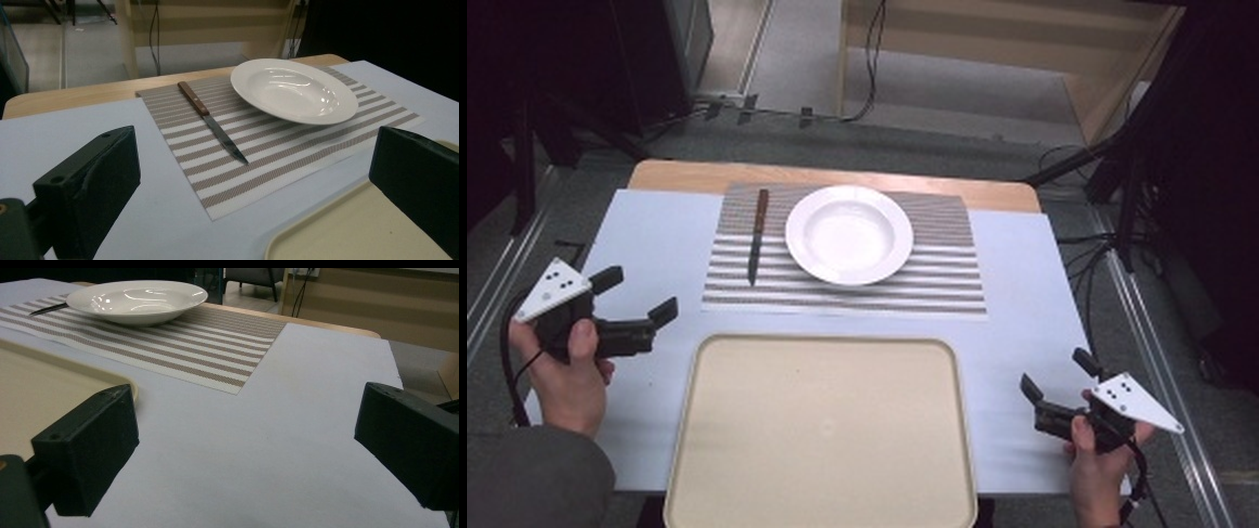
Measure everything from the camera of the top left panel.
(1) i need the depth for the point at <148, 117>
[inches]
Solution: Approximately 13.4 in
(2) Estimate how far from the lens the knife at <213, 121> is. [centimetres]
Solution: Approximately 34.6 cm
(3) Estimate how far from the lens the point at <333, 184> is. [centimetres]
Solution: Approximately 28.2 cm
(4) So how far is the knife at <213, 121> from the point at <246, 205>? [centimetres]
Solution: Approximately 14.1 cm
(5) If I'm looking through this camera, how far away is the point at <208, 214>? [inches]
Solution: Approximately 9.2 in
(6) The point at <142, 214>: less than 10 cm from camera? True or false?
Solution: False
